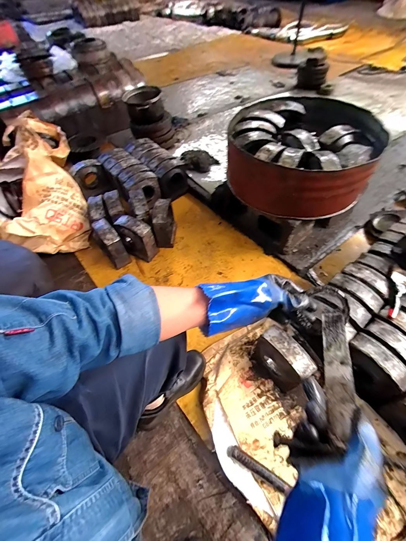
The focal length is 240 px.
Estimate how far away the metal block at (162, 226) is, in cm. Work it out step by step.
Edge pixels: (162, 198), (165, 248)
Actual size ≈ 23.1 cm
Size in the image = sqrt((165 - 162)^2 + (248 - 198)^2) = 50 px
Depth = focal length * actual size / size in the image = 240 * 23.1 / 50 = 110.9 cm
